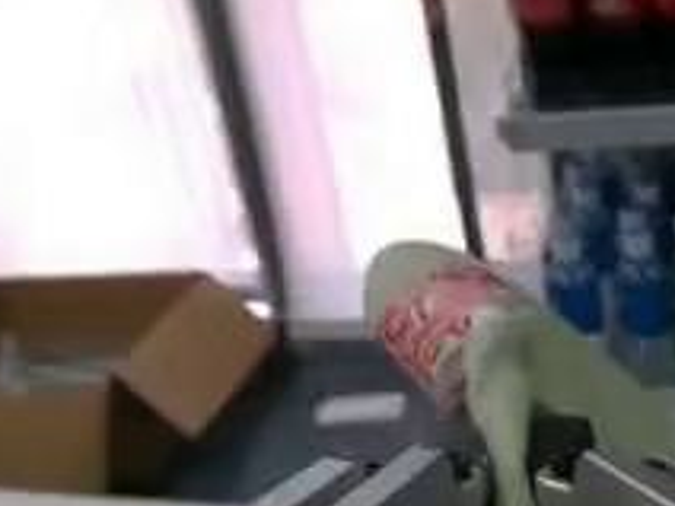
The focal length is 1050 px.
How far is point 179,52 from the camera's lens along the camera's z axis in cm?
201.8

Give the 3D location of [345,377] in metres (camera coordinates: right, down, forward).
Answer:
(0.022, 0.234, 2.032)

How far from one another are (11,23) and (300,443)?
100.5 centimetres

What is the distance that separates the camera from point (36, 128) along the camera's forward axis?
221.0 centimetres

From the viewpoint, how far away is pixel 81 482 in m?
1.77

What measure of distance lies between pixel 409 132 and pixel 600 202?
0.67 m

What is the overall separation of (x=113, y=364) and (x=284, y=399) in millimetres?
469

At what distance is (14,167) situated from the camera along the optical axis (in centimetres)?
227.3

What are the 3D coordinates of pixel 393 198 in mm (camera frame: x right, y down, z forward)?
(110, -103, 1959)

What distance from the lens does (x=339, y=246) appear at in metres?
2.08

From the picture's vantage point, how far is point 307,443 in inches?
73.66

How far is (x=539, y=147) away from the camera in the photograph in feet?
3.64

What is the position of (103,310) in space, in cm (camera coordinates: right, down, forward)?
(-48.3, 11.6, 227.9)

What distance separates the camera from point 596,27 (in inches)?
40.90

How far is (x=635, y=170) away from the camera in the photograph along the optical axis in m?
1.28
